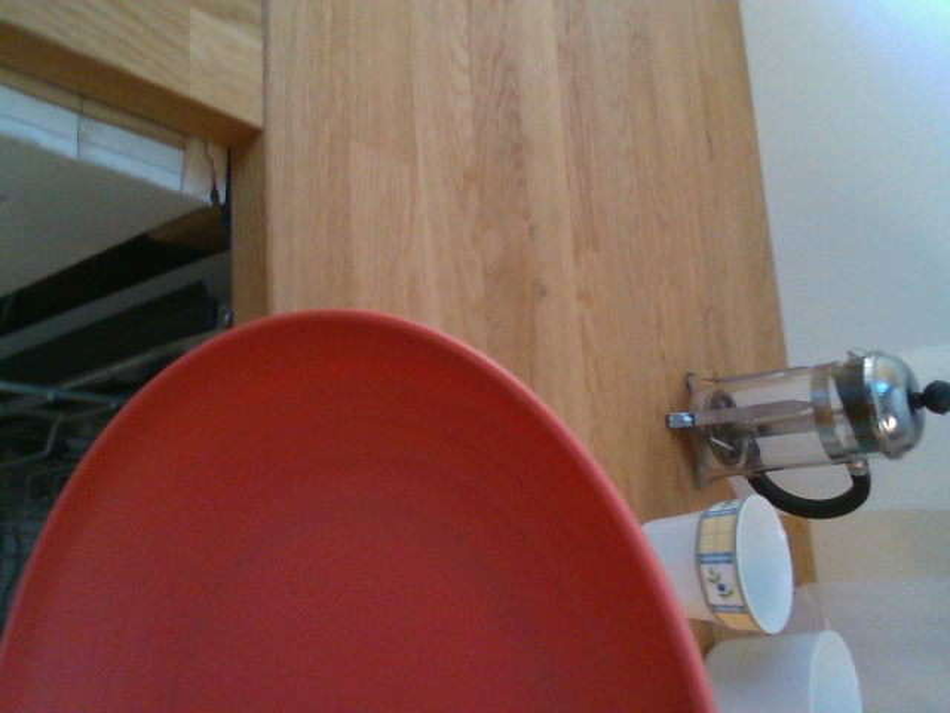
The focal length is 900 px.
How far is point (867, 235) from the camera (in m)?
0.866
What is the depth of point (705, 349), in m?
0.722
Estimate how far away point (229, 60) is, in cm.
38.2
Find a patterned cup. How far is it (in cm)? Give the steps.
Location: (723, 556)
Edges: (708, 509), (741, 629)
Apparent span = √((741 − 708)² + (629 − 509)²) = 124 px
Actual span ≈ 7.1 cm
Depth = focal length × actual span / apparent span = 900 × 7.1 / 124 = 51.5 cm
